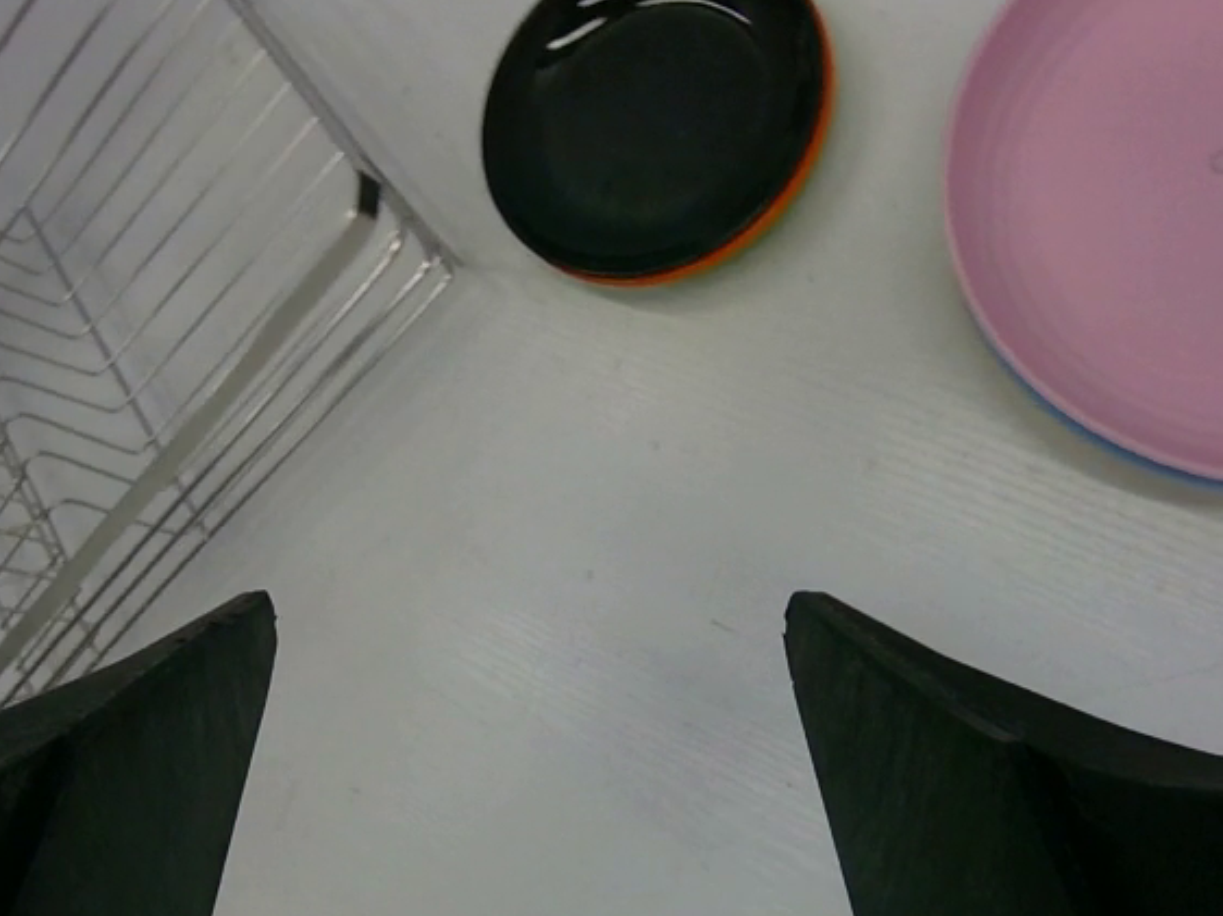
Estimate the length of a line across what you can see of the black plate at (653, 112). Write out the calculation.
Real size: about 15.0 cm
Edges: (484, 118), (825, 118)
Apparent size = 825 - 484 = 341 px
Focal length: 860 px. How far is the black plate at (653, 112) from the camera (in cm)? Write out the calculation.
Depth = focal length * real size / apparent size = 860 * 15.0 / 341 = 37.8 cm
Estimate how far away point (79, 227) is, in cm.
55.0
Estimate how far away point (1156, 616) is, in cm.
28.9
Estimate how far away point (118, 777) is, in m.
0.093
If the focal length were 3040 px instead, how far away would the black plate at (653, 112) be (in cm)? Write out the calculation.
Depth = focal length * real size / apparent size = 3040 * 15.0 / 341 = 133.7 cm
